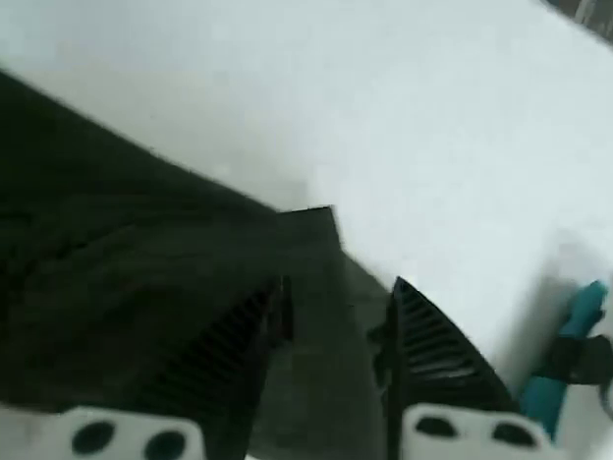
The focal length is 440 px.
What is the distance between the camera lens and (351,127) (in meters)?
0.206

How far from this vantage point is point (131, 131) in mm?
188

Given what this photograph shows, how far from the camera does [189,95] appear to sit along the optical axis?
19.3cm

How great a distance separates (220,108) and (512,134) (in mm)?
141

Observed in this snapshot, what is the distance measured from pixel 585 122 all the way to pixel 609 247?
6.4 cm

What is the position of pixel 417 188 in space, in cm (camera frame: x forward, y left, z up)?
(21.0, -5.2, 2.0)

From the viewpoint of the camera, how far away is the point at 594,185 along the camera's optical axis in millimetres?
228

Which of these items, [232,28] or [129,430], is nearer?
[129,430]

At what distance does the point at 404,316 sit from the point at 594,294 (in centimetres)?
14.1

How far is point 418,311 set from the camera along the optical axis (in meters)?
0.112

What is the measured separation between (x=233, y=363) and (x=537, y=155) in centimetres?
19.2

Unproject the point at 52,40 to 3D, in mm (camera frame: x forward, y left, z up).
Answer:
(185, 106, 79)

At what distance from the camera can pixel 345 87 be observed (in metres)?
0.206

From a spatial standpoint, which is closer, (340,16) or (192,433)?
(192,433)

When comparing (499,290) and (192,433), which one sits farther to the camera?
(499,290)

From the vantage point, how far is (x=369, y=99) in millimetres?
208

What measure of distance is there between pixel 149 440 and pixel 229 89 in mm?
157

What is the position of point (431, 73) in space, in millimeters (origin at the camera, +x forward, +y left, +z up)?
(215, -60, 76)

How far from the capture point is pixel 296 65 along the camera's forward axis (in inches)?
7.99

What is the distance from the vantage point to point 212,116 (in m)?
0.194

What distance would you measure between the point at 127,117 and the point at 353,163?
10.0 cm
